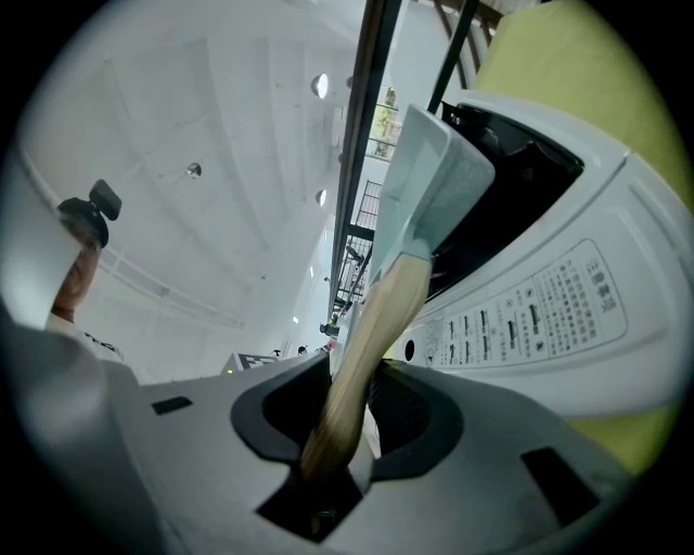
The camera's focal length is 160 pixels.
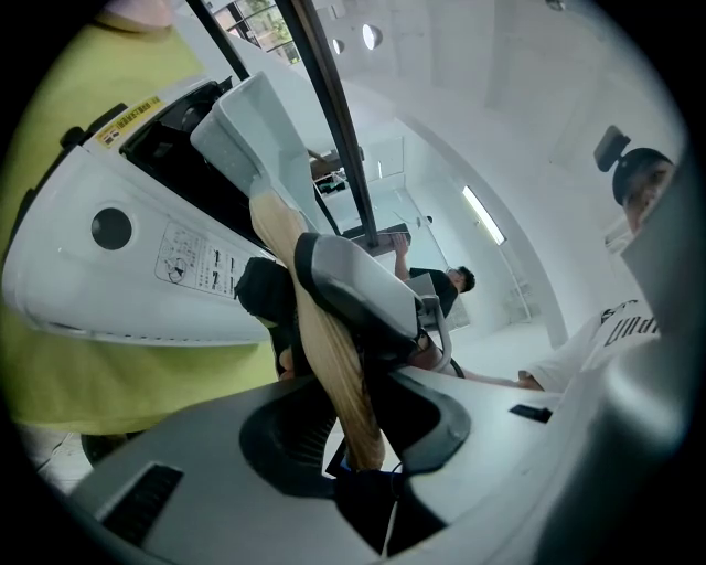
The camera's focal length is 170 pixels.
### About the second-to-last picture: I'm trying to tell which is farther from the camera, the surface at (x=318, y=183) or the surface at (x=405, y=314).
the surface at (x=318, y=183)

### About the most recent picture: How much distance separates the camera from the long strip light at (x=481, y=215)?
7.7 feet

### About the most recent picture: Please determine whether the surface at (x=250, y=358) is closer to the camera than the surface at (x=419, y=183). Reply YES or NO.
YES

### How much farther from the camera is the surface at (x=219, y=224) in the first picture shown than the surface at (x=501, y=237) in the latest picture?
3.1 feet

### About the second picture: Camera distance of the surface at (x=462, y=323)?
9.1 feet

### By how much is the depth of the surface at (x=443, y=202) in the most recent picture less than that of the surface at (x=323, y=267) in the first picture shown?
9.4 feet

